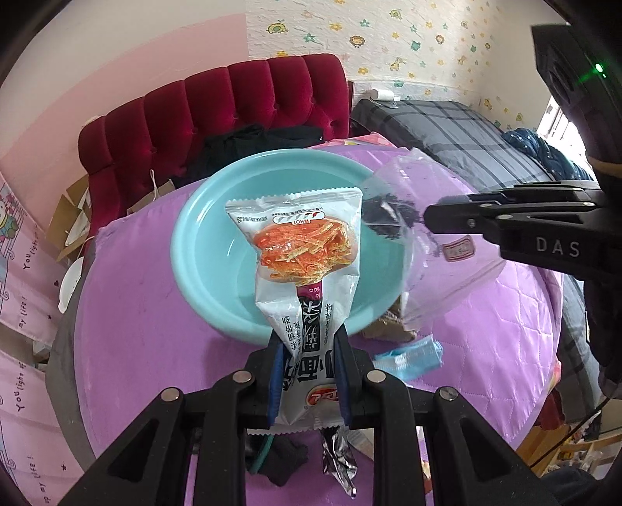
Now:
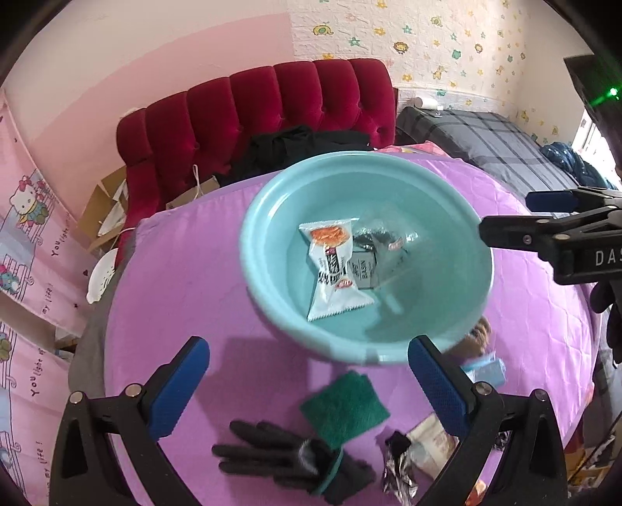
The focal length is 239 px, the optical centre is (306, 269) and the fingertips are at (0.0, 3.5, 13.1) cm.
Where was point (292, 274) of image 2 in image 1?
[231, 271]
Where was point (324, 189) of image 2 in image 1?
[252, 189]
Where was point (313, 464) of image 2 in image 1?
[249, 444]
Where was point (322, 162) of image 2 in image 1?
[251, 162]
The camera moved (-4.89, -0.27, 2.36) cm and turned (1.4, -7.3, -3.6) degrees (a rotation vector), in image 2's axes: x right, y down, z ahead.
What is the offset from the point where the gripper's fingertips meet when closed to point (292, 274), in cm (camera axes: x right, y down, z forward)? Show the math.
Same point in image 1: (231, 271)
Lens distortion: too large to triangulate
Depth ≈ 29.7 cm
Right of the camera = (x − centre x) × depth ÷ focal length = (292 − 306) × 29.7 ÷ 239 = -1.7 cm
Down from the camera = (y − centre y) × depth ÷ focal length = (274 − 269) × 29.7 ÷ 239 = 0.6 cm
From the fingertips = (right, down, depth) − fingertips = (-1.7, 0.6, 29.7) − (0.0, 3.5, 13.1) = (-1.7, -2.9, 16.6) cm
Is that point where the fingertips would close? no
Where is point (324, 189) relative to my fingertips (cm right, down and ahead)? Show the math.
Same point in image 1: (252, 189)
Lens distortion: too large to triangulate
Depth ≈ 31.3 cm
Right of the camera ≈ 2.4 cm
Down from the camera ≈ -10.9 cm
From the fingertips = (right, down, depth) − fingertips = (2.4, -10.9, 31.3) − (0.0, 3.5, 13.1) = (2.4, -14.4, 18.2) cm
Is that point where the fingertips would close? no
